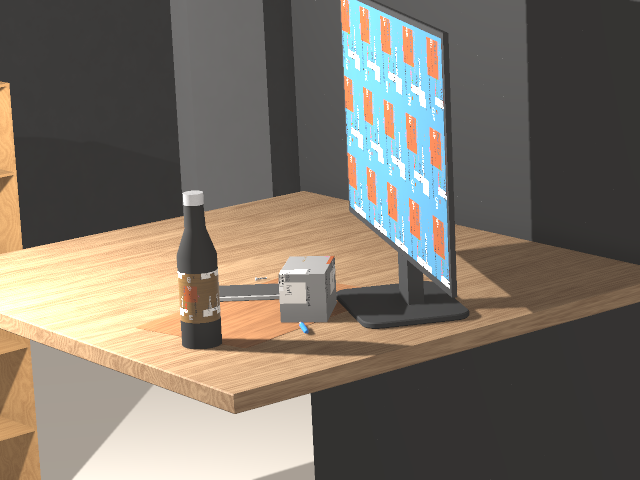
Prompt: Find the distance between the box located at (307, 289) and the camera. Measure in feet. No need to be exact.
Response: 11

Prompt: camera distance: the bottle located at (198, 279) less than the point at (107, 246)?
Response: Yes

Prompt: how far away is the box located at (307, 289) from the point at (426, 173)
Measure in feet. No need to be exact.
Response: 1

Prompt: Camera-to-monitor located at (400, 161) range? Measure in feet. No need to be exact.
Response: 11

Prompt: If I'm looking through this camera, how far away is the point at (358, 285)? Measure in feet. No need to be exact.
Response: 12

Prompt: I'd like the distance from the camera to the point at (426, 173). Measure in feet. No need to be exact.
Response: 10

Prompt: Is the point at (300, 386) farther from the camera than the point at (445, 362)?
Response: No

